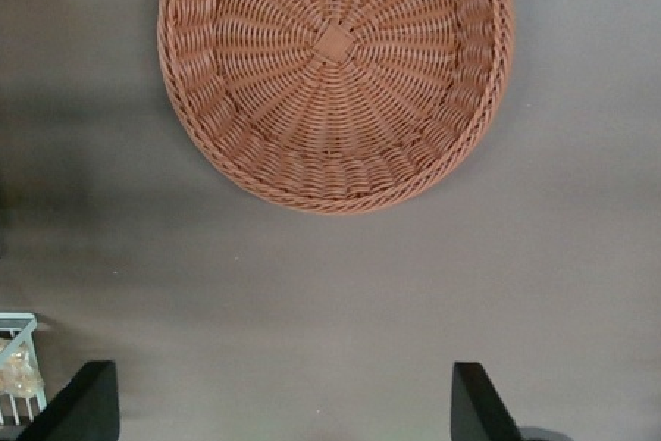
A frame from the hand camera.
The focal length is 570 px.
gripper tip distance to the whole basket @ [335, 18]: 392 mm.
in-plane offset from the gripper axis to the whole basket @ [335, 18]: Right by 18 mm; up by 143 mm.
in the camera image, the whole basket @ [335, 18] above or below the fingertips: Above.
